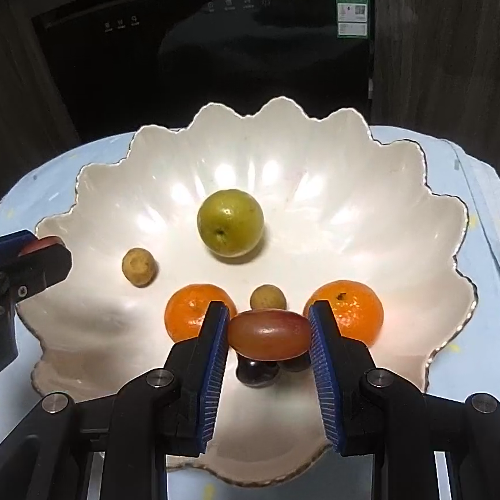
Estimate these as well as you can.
Input: The blueberry at column 255, row 373 is how far from the camera? Measure in centimetres. Round it. Leave out the unit.
Output: 18
Input: Distance of the green fruit at column 229, row 220 from the lens? Measure in centimetres. Round it. Leave out the unit.
Output: 24
Input: Between the scalloped white bowl at column 350, row 206 and the blueberry at column 255, row 373, how far is it? Measure in centimetres. Round it. Leave out the unit.
Output: 14
Input: how far away is the scalloped white bowl from the camera in this shot
Measure in centimetres. Round it. Leave out the unit.
Output: 27
Input: How wide does the green fruit at column 229, row 220 measure? Measure in centimetres. Round it. Leave out the unit.
Output: 5
